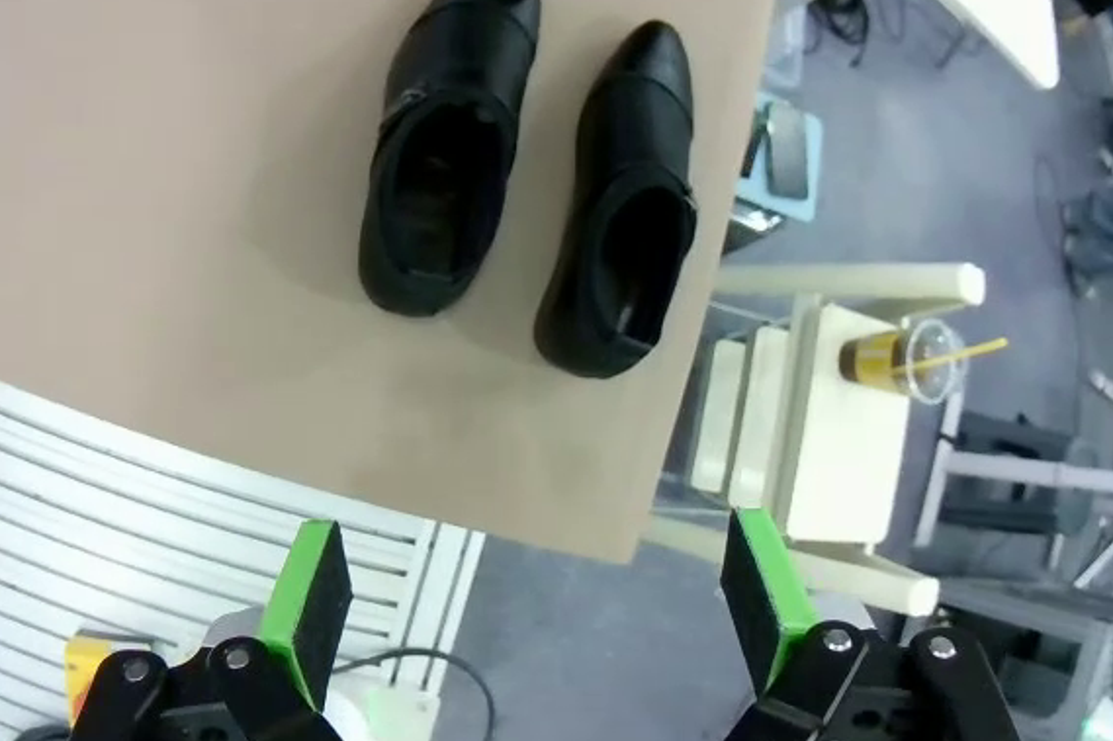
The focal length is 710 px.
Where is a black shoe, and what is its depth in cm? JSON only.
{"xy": [445, 149], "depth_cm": 44.4}
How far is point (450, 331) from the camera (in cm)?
47.9
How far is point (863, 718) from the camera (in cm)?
9.0
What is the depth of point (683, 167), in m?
0.469
